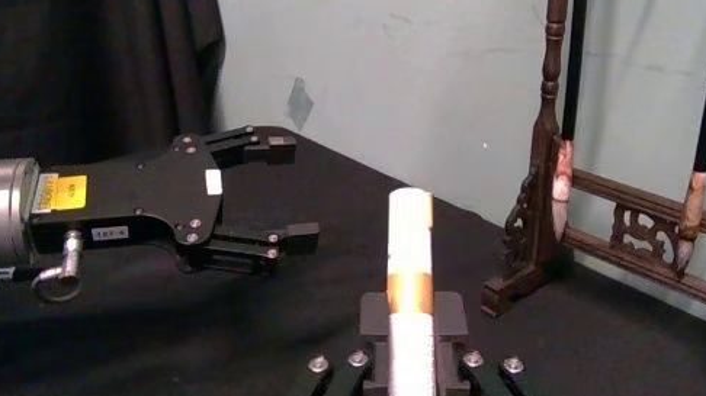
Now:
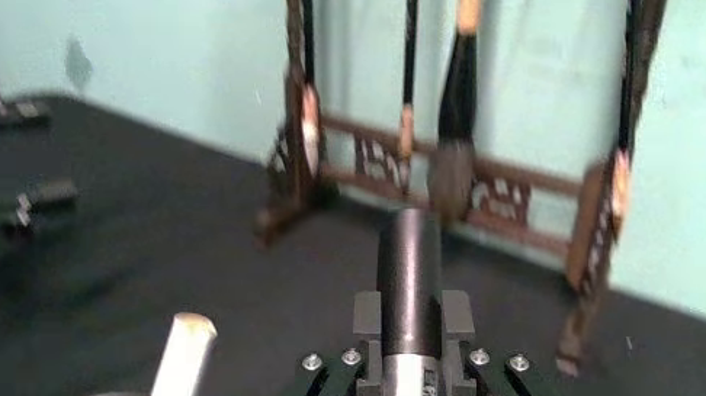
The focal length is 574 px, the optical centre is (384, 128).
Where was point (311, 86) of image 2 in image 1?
[569, 138]
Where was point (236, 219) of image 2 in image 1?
[459, 278]
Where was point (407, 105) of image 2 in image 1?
[700, 169]
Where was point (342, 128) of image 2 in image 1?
[597, 188]
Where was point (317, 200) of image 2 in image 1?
[555, 268]
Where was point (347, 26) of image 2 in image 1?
[606, 72]
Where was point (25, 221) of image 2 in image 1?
[272, 256]
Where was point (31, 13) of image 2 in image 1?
[264, 52]
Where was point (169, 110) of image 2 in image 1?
[385, 153]
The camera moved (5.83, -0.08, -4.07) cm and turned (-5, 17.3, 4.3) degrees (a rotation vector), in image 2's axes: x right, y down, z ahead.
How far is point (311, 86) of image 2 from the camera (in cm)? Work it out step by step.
In image 1: (569, 138)
Lens distortion: small
Without the rotation = (569, 138) rotated by (5, -17.3, -4.3) degrees = (388, 81)
Disparity in x = 388 − 311 = 77 px
Pixels from centre = 388 − 384 = 4 px
Depth = (focal length × move right − pixels from centre × move ahead) ÷ disparity = (574 × 5.83 − 4 × (-4.07)) ÷ 77 = (3346.42 − (-16.28)) ÷ 77 = 3362.7 ÷ 77 = 43.7 cm
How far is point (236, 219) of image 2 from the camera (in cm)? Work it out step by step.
In image 1: (459, 278)
Lens distortion: small
Without the rotation = (459, 278) rotated by (5, -17.3, -4.3) degrees = (294, 226)
Disparity in x = 294 − 236 = 58 px
Pixels from centre = 294 − 384 = -90 px
Depth = (focal length × move right − pixels from centre × move ahead) ÷ disparity = (574 × 5.83 − (-90) × (-4.07)) ÷ 58 = (3346.42 − 366.3) ÷ 58 = 2980.12 ÷ 58 = 51.4 cm
